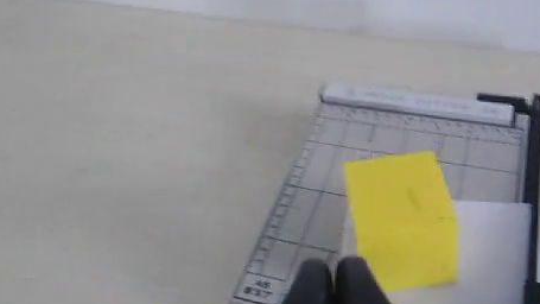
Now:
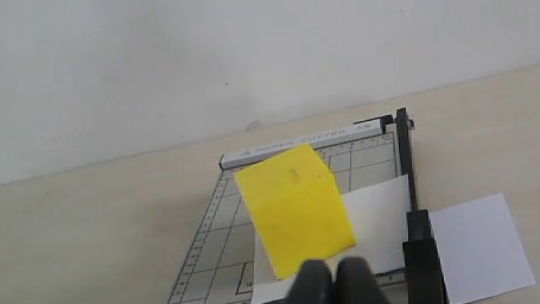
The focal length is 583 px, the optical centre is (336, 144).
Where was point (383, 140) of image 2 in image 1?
[510, 137]
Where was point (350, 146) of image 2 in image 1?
[469, 130]
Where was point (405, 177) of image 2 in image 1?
[527, 208]
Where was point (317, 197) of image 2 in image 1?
[433, 239]
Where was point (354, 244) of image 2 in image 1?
[454, 281]
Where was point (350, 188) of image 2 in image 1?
[460, 194]
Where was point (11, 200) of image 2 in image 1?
[97, 30]
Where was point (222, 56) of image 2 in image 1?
out of view
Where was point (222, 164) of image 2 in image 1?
[323, 96]
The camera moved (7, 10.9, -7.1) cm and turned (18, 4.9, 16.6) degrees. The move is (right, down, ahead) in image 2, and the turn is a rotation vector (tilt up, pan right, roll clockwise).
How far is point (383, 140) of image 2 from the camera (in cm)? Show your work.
Match in image 1: (510, 137)
Lens distortion: small
Corrected for the turn = (510, 137) rotated by (-18, -4.9, -16.6) degrees = (479, 277)
Disparity in y = 277 − 140 = 137 px
Pixels from centre = 277 − 144 = 133 px
Depth = (focal length × move down − pixels from centre × move ahead) / disparity = (583 × 10.9 − 133 × (-7.1)) / 137 = (6354.7 − (-944.3)) / 137 = 7299 / 137 = 53.3 cm
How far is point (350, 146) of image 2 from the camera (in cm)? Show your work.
Match in image 1: (469, 130)
Lens distortion: small
Corrected for the turn = (469, 130) rotated by (-18, -4.9, -16.6) degrees = (438, 282)
Disparity in y = 282 − 146 = 136 px
Pixels from centre = 282 − 144 = 138 px
Depth = (focal length × move down − pixels from centre × move ahead) / disparity = (583 × 10.9 − 138 × (-7.1)) / 136 = (6354.7 − (-979.8)) / 136 = 7334.5 / 136 = 53.9 cm
